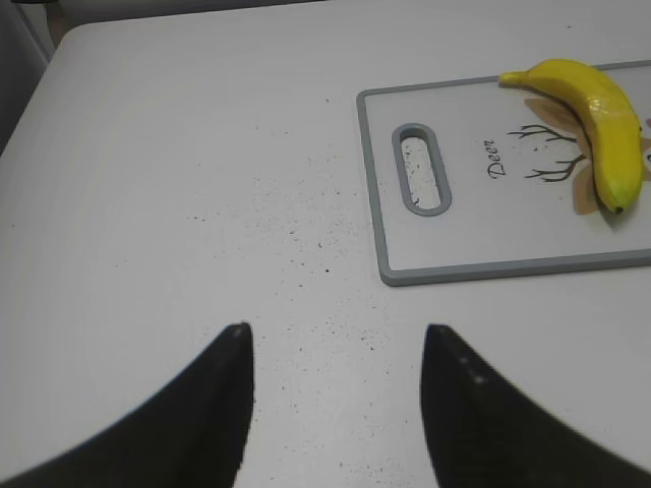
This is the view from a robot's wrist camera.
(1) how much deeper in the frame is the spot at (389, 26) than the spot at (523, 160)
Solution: 5.9 in
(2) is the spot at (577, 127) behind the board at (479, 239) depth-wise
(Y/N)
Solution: Y
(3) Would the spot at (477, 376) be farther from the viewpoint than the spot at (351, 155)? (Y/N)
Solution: N
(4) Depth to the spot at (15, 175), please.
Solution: 19.1 in
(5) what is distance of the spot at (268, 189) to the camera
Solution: 17.5 in
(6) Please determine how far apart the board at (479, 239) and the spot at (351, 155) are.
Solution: 5.7 in
